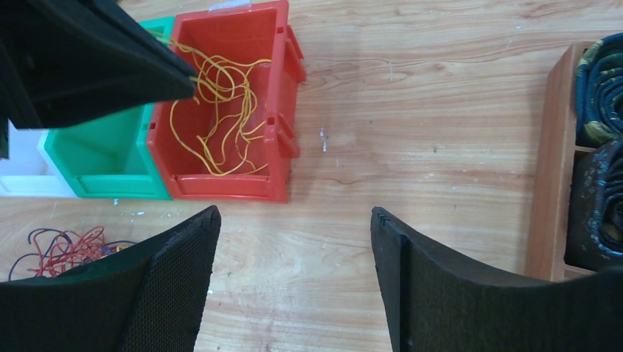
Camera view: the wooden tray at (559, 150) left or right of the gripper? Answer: right
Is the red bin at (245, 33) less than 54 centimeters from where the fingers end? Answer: Yes
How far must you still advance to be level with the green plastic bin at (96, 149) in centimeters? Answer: 16.8
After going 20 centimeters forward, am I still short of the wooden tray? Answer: No
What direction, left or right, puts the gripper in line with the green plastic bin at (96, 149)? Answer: left
